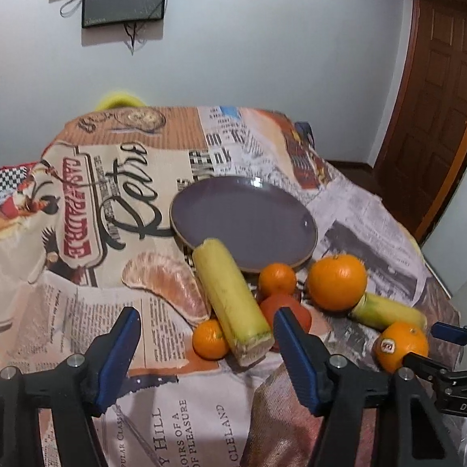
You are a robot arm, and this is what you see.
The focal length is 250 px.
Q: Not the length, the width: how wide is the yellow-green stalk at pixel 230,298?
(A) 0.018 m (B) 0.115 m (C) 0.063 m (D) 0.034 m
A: D
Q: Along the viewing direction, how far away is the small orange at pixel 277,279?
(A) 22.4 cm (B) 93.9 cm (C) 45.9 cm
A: A
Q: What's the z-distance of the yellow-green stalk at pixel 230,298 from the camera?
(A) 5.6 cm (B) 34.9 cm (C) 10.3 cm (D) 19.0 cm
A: D
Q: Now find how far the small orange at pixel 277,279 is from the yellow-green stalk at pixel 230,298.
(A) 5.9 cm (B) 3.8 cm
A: A
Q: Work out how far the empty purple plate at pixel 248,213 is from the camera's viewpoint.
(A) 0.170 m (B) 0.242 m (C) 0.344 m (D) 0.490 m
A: C
